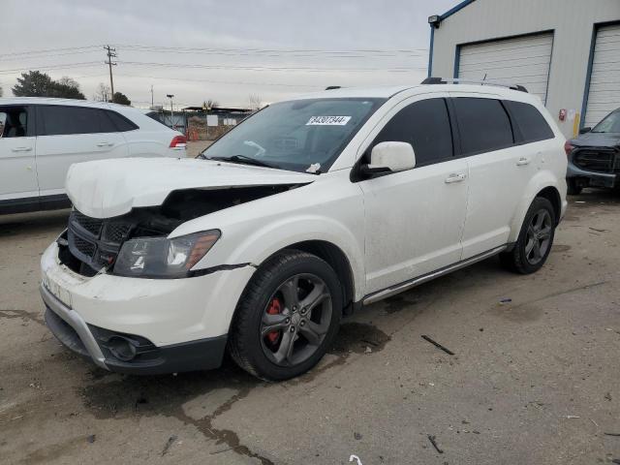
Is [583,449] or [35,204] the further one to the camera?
[35,204]

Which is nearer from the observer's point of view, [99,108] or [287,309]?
[287,309]

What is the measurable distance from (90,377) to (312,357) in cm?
136

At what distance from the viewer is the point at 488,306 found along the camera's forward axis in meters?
4.22

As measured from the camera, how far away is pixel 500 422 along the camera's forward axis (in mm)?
2600

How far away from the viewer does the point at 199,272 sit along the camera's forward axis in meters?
2.48

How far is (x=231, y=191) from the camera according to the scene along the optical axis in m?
2.89

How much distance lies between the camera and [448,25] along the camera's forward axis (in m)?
18.1

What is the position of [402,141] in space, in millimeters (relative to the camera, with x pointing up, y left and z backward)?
(632, -646, -3525)

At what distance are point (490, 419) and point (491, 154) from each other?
2342mm

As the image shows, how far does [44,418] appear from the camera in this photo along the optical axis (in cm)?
266

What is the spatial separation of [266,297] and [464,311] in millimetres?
2069

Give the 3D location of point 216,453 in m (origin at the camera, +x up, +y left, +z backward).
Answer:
(-1.04, 0.44, -2.37)

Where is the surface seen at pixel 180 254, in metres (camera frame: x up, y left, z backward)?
(-0.11, 0.64, -2.48)

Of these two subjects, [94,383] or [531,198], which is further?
[531,198]

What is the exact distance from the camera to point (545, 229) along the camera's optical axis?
5.05 m

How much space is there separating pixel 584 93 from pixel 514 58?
2.75 metres

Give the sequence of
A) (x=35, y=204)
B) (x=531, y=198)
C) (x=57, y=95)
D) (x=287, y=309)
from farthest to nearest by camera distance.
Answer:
(x=57, y=95) > (x=35, y=204) > (x=531, y=198) > (x=287, y=309)

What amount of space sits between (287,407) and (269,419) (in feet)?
0.47

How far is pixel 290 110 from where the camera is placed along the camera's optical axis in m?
4.00

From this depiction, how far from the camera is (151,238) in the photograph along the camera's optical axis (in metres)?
2.54

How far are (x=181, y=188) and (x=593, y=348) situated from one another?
2.91 metres

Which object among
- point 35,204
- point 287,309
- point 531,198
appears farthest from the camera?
point 35,204
